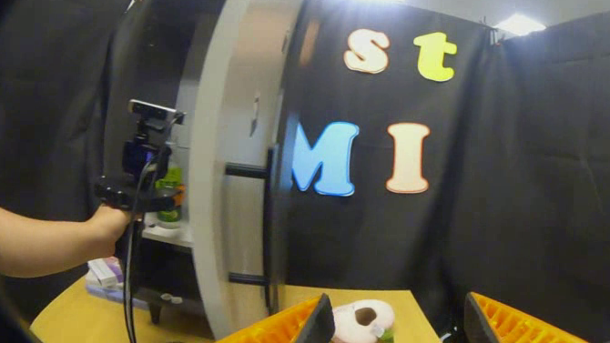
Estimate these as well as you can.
Q: Compute the depth of the point at 496,58 in camera coordinates. No need to be exact. Spell it out.
A: ninety-three centimetres
Q: Of the point at 386,45 and the point at 275,162, which sits deeper in the scene?
A: the point at 386,45
Q: From the point at 310,72, how far is the point at 334,247? No need to be exact. Spell it out.
A: seventy-five centimetres
Q: i need the depth for the point at 310,72
No need to be exact. Spell it out.
A: one hundred eight centimetres
Q: Q: distance between the point at 386,45 and the point at 315,332? No need to be exact. Spell it out.
A: one hundred twenty-three centimetres
Q: depth check: the point at 381,197 vs the point at 315,332, which is farther
A: the point at 381,197
Q: What's the camera depth reading for the point at 334,247? No need to be exact. Spell it out.
A: one hundred two centimetres
Q: Can you estimate how far the point at 381,197 is from the point at 275,162? No need to be exact. Spell it out.
A: sixty-five centimetres
